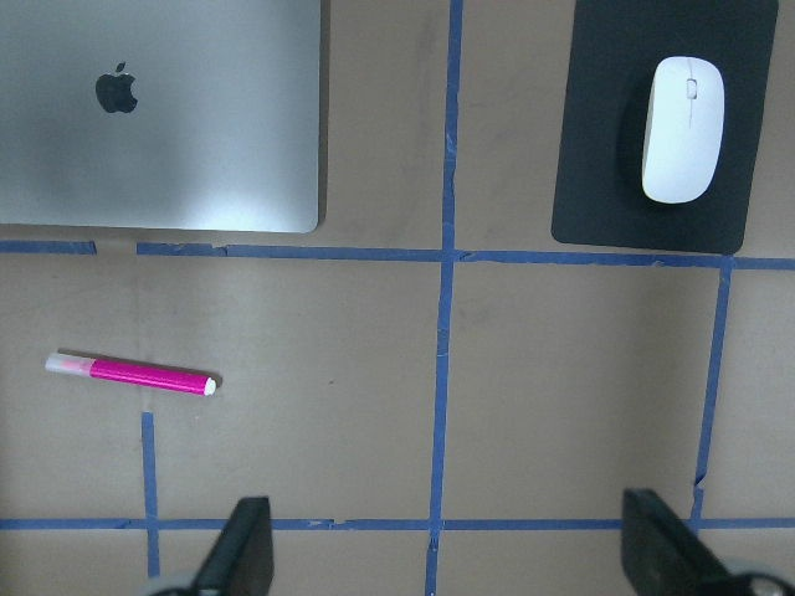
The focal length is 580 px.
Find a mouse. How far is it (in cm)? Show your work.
Position in the image: (680, 128)
Edge pixels: (675, 203), (693, 57)
Size in pixels = sqrt((693 - 675)^2 + (203 - 57)^2) = 147 px
True size ≈ 11.4 cm
Depth = focal length * true size / size in pixels = 580 * 11.4 / 147 = 45.0 cm
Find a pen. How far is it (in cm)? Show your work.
Position in the image: (131, 371)
Edge pixels: (46, 360), (215, 386)
Size in pixels = sqrt((215 - 46)^2 + (386 - 360)^2) = 171 px
True size ≈ 13.8 cm
Depth = focal length * true size / size in pixels = 580 * 13.8 / 171 = 46.8 cm
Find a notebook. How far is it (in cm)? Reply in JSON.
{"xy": [162, 123], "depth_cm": 43.8}
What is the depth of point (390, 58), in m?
0.448
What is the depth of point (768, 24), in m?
0.459
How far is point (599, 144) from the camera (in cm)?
46.7
